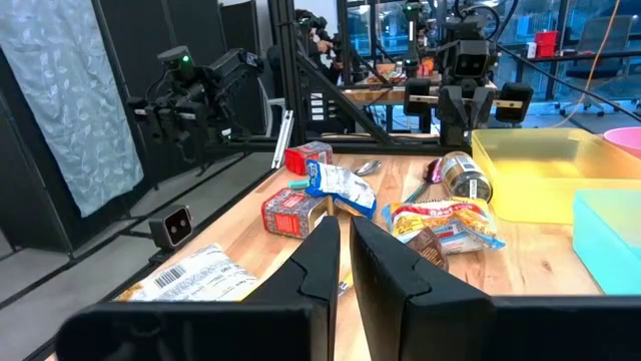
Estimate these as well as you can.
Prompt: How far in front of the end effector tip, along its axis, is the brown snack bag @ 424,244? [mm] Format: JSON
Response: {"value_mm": 178}

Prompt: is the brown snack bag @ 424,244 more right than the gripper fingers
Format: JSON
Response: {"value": true}

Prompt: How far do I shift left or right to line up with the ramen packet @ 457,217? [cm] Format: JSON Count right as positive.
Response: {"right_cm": 14.1}

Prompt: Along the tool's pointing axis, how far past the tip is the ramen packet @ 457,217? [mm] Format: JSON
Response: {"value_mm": 225}

